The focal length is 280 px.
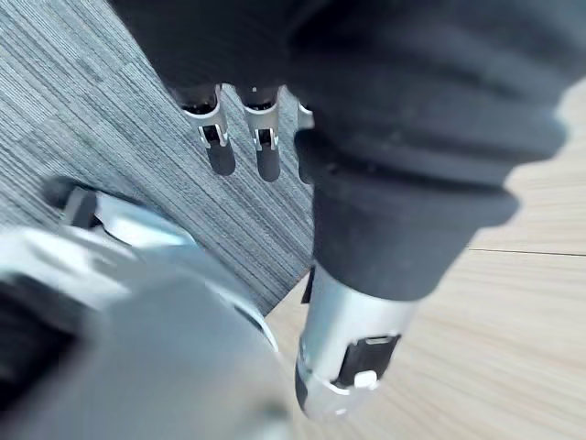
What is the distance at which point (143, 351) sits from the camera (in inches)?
4.54

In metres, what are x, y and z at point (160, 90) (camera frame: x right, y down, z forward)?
(-0.275, -0.268, 0.545)

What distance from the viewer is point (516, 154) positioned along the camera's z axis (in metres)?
0.045

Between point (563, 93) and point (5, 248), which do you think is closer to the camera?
point (563, 93)

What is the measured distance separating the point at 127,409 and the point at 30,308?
0.051 metres

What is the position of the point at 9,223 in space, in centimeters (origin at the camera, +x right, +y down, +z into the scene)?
(-46.2, -0.7, 43.7)

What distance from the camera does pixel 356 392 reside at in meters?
0.077

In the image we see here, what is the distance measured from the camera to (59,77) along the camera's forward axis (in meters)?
0.467

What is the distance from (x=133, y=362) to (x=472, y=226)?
12.5 cm

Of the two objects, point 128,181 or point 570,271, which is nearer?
point 570,271

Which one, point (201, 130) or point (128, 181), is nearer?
point (201, 130)

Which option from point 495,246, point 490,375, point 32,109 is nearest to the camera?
point 490,375

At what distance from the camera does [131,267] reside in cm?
15.5

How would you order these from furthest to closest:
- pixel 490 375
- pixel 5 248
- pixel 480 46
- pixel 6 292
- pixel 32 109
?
pixel 32 109 → pixel 490 375 → pixel 5 248 → pixel 6 292 → pixel 480 46

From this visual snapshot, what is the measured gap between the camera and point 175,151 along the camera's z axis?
55.9 cm

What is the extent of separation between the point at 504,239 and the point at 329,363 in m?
0.401

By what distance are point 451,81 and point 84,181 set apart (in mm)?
602

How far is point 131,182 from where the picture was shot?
52.0 cm

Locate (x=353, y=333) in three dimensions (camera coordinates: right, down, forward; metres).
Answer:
(0.012, 0.025, 0.065)

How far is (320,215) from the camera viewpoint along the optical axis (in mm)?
60

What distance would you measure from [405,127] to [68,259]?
16.0 cm

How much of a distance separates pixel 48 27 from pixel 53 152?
0.209 m

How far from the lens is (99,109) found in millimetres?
495
